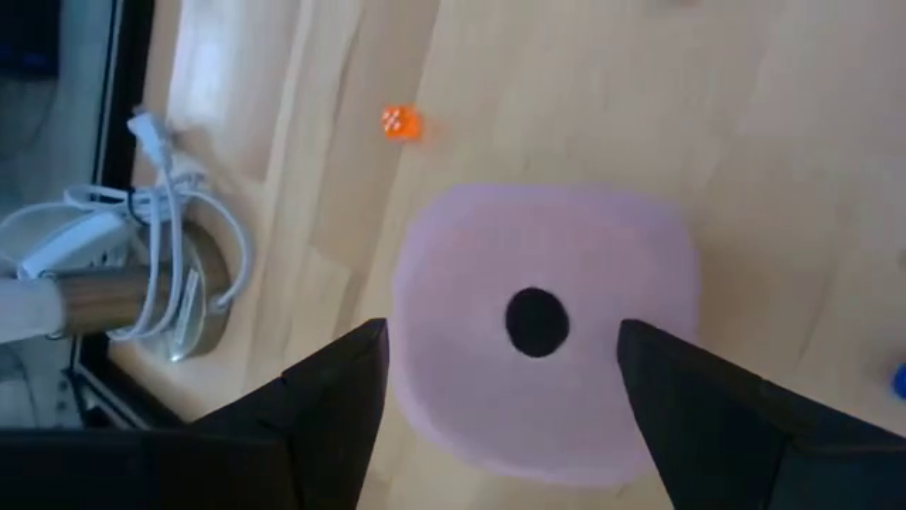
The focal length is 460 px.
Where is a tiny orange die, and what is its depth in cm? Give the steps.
Pixel: (401, 123)
Endpoints: (381, 123), (421, 123)
Size in pixels = 421 - 381 = 40 px
Real size ~ 1.9 cm
Distance = focal length * real size / size in pixels = 460 * 1.9 / 40 = 21.9 cm
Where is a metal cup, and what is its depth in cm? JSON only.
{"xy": [135, 296], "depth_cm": 25.7}
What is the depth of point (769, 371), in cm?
16.8
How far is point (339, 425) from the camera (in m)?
0.08
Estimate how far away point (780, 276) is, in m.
0.17
